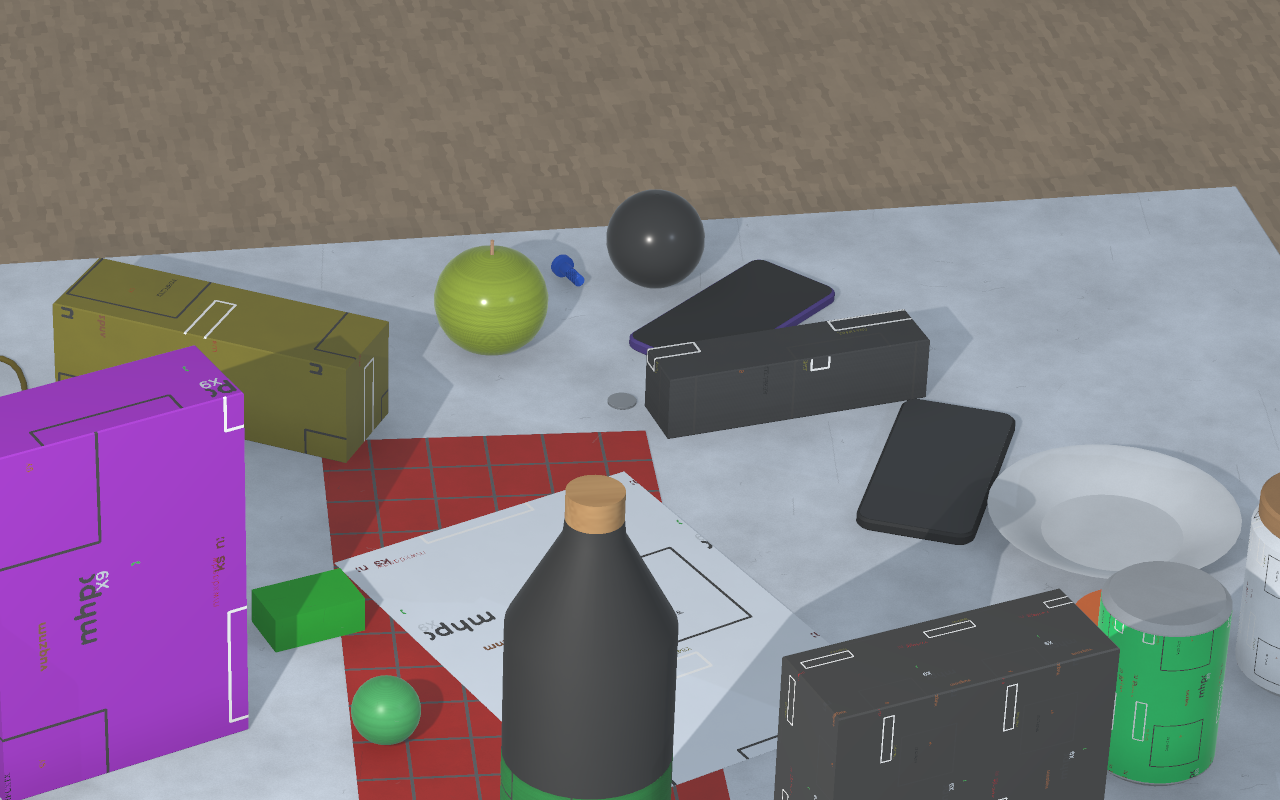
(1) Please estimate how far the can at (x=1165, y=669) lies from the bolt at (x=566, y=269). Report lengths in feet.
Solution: Approximately 2.2 feet.
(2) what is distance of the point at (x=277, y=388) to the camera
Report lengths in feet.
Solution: Approximately 9.1 feet.
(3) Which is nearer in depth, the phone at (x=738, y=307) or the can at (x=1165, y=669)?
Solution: The can.
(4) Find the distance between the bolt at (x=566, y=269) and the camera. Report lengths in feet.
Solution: Approximately 9.8 feet.
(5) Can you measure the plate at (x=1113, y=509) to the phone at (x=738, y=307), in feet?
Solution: Approximately 1.1 feet.
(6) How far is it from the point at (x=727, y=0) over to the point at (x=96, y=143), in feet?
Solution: Approximately 2.8 feet.
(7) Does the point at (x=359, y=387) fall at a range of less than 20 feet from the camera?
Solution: Yes.
